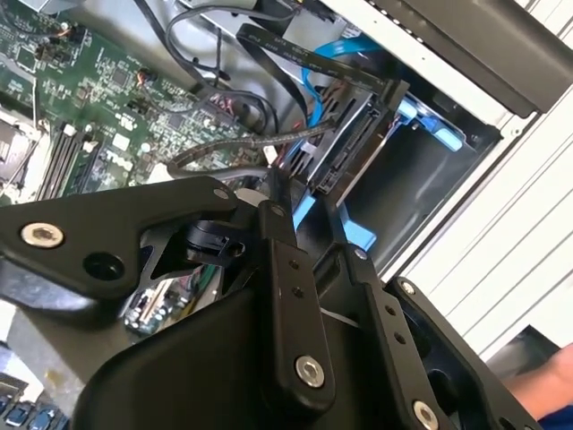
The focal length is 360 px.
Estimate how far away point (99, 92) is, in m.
0.318
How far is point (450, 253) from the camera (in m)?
0.394
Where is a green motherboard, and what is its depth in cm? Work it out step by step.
Position in the image: (70, 78)
Opposite edges: (60, 181), (132, 56)
Apparent size = √((132 - 60)² + (181 - 56)²) = 144 px
Real size ≈ 13.3 cm
Depth = focal length · real size / apparent size = 360 · 13.3 / 144 = 33.2 cm
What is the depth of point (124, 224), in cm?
8.1
